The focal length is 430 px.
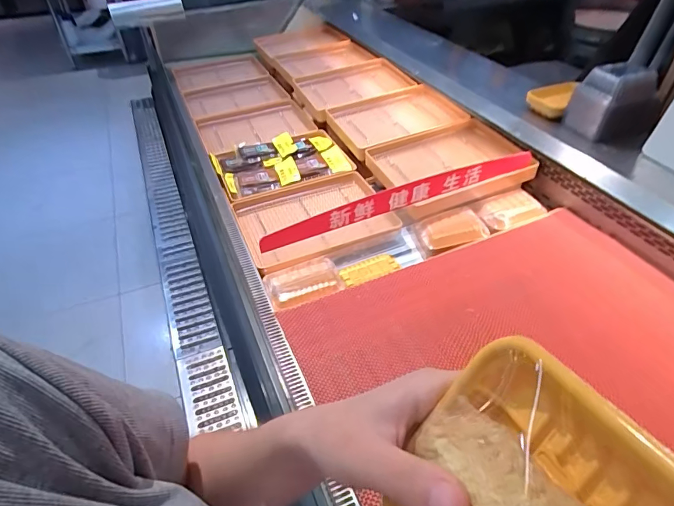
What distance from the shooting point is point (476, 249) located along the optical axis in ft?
3.452

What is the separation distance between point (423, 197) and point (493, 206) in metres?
0.214

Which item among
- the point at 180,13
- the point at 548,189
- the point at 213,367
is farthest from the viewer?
the point at 180,13

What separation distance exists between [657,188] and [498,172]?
0.339 m

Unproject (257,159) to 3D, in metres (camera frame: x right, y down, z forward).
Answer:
(-0.249, -0.295, 1.343)

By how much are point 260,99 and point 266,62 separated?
0.352 meters

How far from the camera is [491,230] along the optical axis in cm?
111.3

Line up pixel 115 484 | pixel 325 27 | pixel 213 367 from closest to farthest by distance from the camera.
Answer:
pixel 115 484, pixel 213 367, pixel 325 27

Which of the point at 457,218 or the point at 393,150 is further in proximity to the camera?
the point at 393,150

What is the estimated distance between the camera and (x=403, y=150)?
129.5 centimetres

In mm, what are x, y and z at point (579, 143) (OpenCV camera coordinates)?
(558, -252, 982)

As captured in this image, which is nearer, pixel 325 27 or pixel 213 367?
pixel 213 367

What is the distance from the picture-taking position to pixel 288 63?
1789 millimetres

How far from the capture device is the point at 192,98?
72.77 inches

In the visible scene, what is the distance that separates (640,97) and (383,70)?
3.063 ft

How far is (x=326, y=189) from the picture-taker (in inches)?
50.42

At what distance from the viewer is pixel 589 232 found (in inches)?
41.45

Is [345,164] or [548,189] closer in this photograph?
[548,189]

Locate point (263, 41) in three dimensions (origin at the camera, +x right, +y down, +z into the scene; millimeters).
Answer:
(-336, -974, 1961)

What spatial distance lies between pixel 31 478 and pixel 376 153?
46.64 inches

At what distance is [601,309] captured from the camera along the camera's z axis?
39.98 inches

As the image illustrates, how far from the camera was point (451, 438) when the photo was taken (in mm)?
182

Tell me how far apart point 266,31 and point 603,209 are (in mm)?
1742
